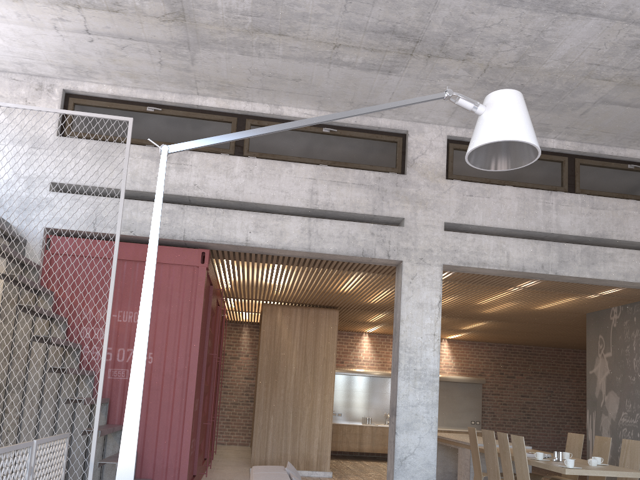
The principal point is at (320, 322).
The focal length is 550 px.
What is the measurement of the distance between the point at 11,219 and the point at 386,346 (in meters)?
10.2

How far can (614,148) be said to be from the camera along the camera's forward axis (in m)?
7.49

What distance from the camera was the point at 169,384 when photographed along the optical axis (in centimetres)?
649

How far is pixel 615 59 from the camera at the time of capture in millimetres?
5653

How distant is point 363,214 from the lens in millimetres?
6942

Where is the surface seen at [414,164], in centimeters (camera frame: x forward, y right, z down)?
(710, 123, -205)

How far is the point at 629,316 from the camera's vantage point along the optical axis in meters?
8.73

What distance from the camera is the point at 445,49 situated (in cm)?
567

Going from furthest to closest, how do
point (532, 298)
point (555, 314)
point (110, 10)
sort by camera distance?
point (555, 314)
point (532, 298)
point (110, 10)

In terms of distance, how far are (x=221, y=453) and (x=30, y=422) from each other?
6.39 meters

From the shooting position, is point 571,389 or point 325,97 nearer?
point 325,97

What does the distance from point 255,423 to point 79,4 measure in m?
7.10

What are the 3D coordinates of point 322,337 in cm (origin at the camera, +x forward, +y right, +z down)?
(1063, 5, 30)

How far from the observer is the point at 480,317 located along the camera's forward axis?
1103 cm

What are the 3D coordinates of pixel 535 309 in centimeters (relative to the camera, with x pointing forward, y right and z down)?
(969, 382, -24)

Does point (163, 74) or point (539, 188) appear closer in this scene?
point (163, 74)

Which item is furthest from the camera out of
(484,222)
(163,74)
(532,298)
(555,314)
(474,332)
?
(474,332)

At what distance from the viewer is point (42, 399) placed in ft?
20.3

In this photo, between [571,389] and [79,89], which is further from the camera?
[571,389]

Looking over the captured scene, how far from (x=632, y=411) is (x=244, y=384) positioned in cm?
892

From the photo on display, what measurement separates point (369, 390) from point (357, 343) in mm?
1346

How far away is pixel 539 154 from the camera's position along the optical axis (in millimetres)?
3343

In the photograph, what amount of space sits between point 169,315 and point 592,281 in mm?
5565
